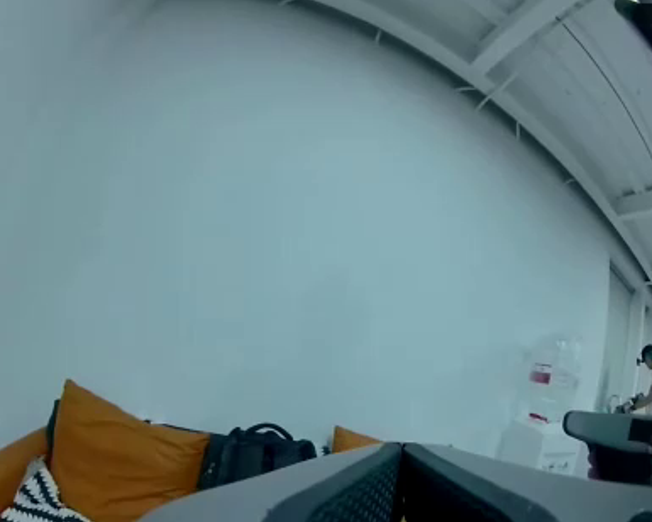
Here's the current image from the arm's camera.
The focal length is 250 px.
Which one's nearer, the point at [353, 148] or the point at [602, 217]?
point at [353, 148]
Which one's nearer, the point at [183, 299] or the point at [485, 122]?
point at [183, 299]
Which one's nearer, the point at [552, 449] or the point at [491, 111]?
point at [552, 449]
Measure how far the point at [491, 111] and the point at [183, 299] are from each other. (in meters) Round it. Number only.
1.9
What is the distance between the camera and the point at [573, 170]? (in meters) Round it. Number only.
1.3
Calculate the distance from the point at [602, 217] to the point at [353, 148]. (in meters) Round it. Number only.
2.4
